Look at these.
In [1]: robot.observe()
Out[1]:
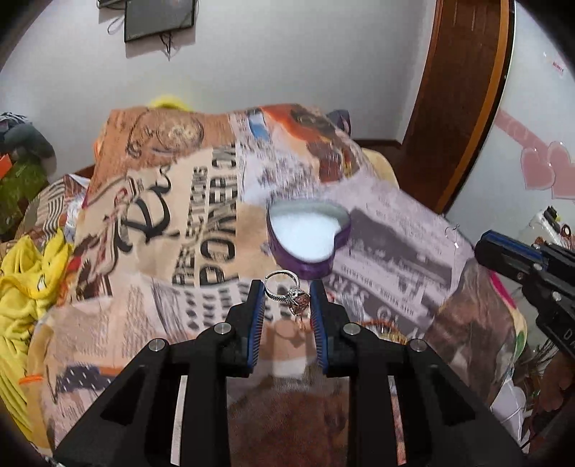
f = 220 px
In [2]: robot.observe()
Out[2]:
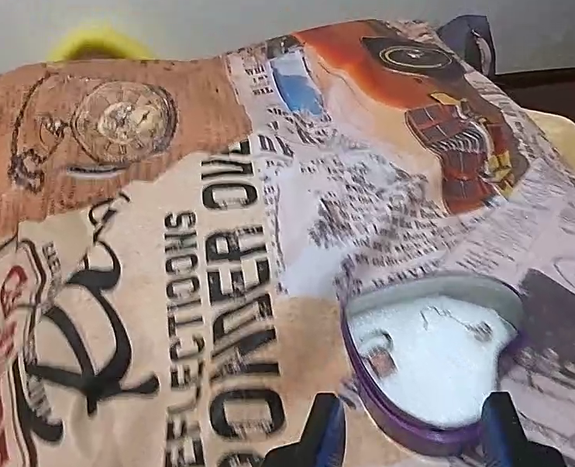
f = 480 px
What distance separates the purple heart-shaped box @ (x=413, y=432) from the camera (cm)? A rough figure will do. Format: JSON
{"value_cm": 20}
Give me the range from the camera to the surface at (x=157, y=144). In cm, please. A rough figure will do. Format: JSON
{"value_cm": 52}
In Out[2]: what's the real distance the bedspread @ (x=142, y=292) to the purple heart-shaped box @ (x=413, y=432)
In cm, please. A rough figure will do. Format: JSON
{"value_cm": 19}
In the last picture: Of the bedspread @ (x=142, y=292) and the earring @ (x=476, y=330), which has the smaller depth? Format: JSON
{"value": "earring"}
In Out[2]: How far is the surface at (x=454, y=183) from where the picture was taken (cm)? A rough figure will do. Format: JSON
{"value_cm": 39}
